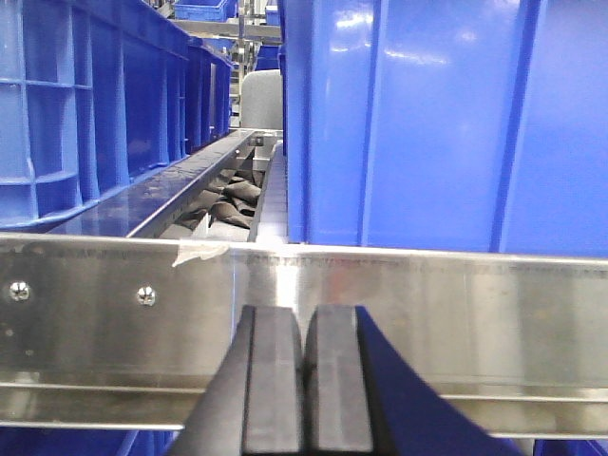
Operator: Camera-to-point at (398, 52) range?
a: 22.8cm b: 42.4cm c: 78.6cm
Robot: a
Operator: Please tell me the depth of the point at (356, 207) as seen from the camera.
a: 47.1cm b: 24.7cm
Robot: b
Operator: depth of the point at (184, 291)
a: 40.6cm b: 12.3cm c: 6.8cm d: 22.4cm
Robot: d
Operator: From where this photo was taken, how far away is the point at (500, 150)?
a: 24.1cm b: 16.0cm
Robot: a
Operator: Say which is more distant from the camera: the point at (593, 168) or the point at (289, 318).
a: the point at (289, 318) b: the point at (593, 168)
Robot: b
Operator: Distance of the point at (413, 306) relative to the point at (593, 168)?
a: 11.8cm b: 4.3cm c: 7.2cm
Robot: a
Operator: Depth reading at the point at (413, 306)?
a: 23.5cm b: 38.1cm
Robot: a
